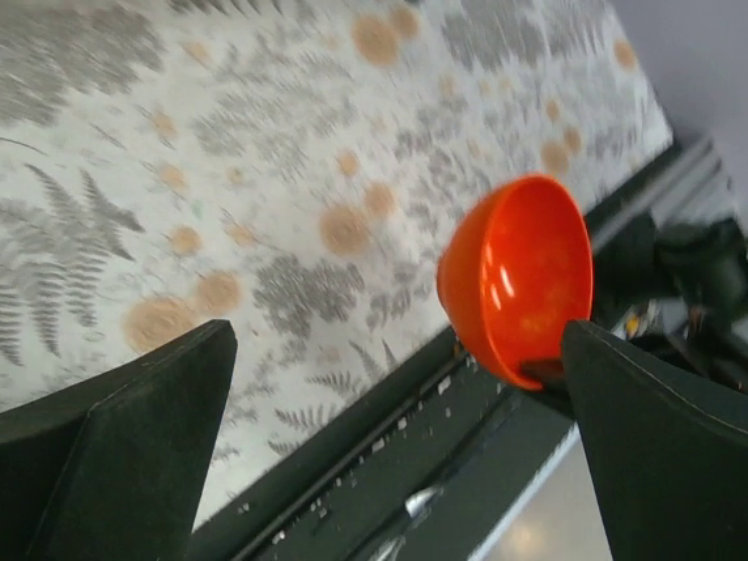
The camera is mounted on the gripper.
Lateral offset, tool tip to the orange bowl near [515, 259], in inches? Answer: 2.5 in right.
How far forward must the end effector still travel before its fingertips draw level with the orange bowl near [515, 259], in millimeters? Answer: 128 mm.
